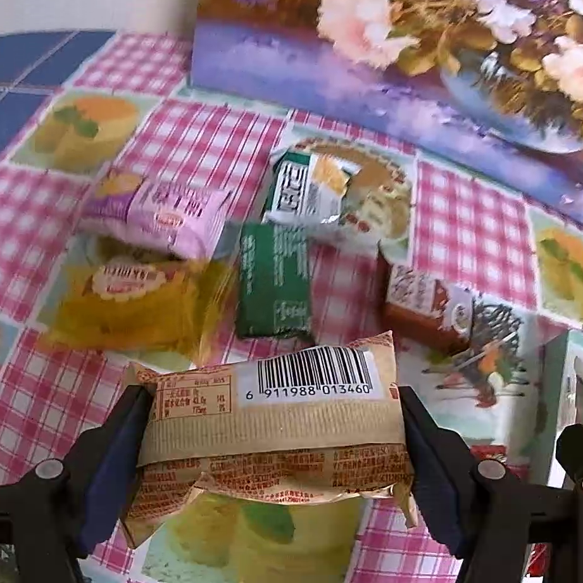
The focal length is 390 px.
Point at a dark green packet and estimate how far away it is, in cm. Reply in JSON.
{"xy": [273, 305], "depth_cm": 22.9}
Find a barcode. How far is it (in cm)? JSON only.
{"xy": [318, 365], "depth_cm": 10.6}
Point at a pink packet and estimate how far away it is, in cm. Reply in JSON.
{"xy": [181, 219], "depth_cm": 24.1}
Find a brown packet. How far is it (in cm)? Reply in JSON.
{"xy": [244, 431], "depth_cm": 9.4}
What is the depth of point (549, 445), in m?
0.20
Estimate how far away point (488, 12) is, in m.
0.23
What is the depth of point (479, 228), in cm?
30.3
